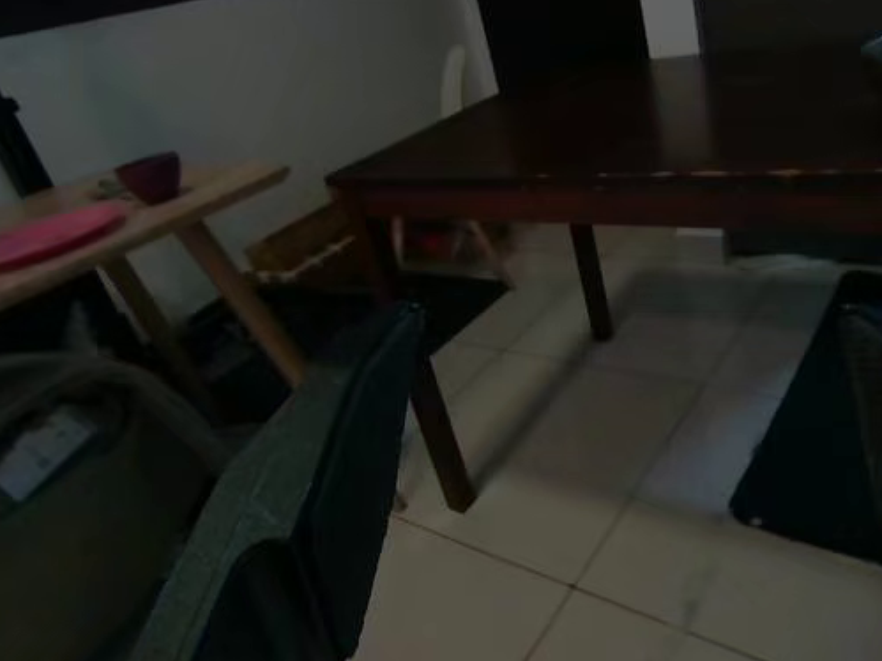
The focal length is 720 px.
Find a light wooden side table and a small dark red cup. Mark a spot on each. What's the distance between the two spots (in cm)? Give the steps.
Light wooden side table: at (216, 193), depth ≈ 101.0 cm
Small dark red cup: at (149, 177), depth ≈ 100.5 cm
Offset across the image ≈ 9.5 cm
Depth offset = 101.0 - 100.5 = 0.5 cm
Total distance = √(offset across the image² + depth offset²) = √(9.5² + 0.5²) = 9.5 cm
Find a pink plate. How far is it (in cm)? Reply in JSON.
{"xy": [46, 237], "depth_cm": 96.4}
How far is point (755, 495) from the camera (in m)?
1.111
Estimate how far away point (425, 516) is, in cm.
122.3
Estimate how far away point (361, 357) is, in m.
0.088
